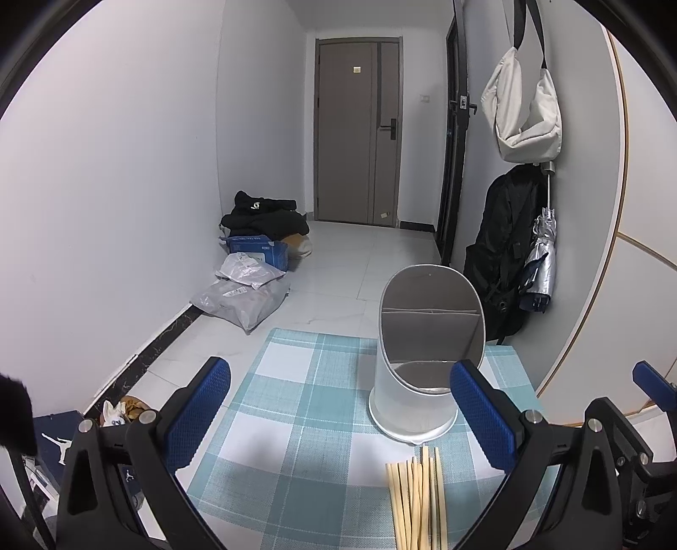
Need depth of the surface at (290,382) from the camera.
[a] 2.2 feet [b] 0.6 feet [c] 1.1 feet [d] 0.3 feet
[c]
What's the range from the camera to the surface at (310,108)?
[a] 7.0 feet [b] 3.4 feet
[a]
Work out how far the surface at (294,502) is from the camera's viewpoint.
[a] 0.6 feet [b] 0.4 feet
[a]
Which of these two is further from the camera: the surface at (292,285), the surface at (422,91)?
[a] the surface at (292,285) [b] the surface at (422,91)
[b]
